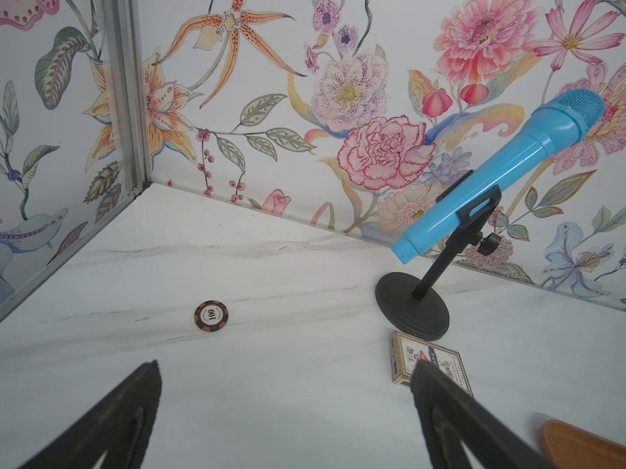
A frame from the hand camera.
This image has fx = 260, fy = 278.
(1) move needed by the fingertips to reach the blue microphone, gripper frame
Use centimeters. No need to be exact.
Solution: 26 centimeters right, 6 centimeters up, 21 centimeters forward.
(2) How far ahead, along the approach direction, is the poker chip from the gripper fingers (centimeters)? No need to be exact.
Solution: 18 centimeters.
(3) Quick one: lateral offset from the jaws to the poker chip (centimeters)? No need to be exact.
Solution: 9 centimeters left.
